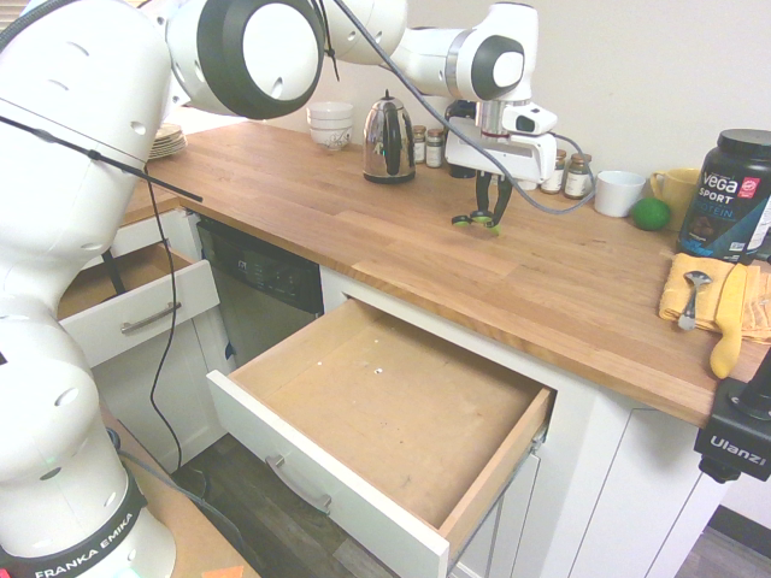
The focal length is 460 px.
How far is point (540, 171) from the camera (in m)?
0.744
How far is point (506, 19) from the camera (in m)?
0.648
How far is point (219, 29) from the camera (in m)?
0.327
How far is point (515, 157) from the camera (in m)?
0.764
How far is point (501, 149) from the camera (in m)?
0.775
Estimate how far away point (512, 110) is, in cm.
71.6
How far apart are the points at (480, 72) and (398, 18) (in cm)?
18.7
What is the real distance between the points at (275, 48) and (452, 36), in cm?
39.7
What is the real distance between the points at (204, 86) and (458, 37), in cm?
41.0
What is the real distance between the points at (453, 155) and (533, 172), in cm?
15.6
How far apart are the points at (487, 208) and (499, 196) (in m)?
0.043
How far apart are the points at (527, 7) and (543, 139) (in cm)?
18.3
